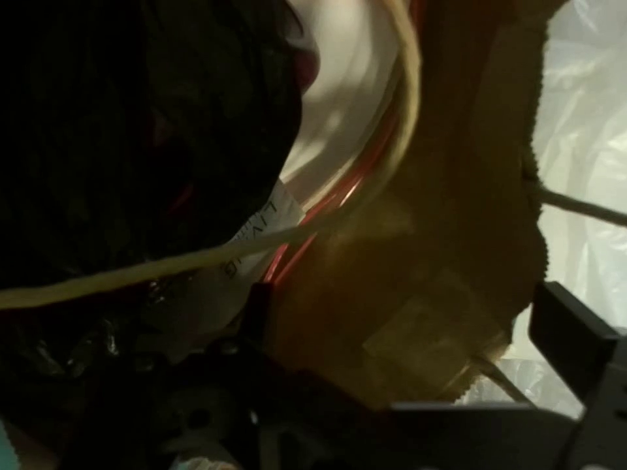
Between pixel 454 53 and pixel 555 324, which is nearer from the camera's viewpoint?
pixel 555 324

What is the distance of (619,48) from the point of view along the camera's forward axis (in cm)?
18.7

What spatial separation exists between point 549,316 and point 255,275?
0.484ft

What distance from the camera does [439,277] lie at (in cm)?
19.6

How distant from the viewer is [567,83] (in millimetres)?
192

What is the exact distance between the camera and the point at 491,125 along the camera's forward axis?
0.17m

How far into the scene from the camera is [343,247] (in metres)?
0.24

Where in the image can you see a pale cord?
(110, 283)

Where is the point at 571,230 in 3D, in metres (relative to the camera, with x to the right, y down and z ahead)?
(0.098, -0.002, 0.181)

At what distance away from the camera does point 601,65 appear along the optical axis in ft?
0.62

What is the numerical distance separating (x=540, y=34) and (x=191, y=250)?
0.14m

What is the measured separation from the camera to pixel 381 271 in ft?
0.72

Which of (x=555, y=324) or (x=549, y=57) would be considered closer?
(x=555, y=324)

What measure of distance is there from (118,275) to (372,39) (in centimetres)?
15.1

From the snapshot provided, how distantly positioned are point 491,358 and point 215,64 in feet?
0.44

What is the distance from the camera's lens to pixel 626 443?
7.5cm

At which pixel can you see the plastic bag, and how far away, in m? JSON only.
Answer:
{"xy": [244, 113], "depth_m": 0.151}

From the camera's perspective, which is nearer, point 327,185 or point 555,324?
point 555,324

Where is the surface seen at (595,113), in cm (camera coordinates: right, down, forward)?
(10.9, -4.7, 18.5)
